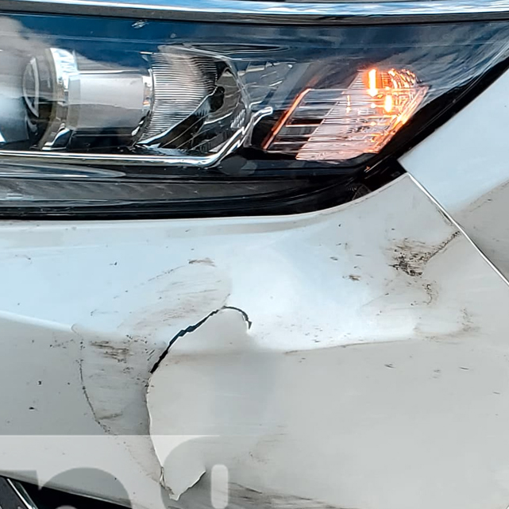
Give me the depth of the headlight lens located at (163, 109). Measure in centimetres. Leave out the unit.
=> 162.6
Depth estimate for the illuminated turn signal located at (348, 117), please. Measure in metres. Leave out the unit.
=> 1.594
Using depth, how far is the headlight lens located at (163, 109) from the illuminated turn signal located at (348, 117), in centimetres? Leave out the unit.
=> 18.1
